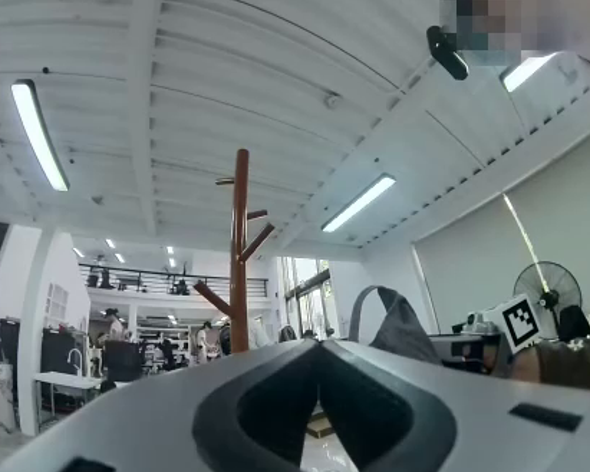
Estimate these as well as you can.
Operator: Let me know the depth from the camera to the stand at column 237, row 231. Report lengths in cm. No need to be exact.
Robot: About 45 cm.
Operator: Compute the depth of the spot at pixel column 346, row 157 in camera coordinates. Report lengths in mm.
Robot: About 2129 mm.
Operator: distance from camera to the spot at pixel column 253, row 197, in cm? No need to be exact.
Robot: About 261 cm.
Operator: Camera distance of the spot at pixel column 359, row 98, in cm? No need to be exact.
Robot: About 153 cm.
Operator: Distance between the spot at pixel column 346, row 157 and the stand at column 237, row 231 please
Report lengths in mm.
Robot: About 1974 mm.
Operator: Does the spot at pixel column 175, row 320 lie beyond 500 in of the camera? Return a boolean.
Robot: False
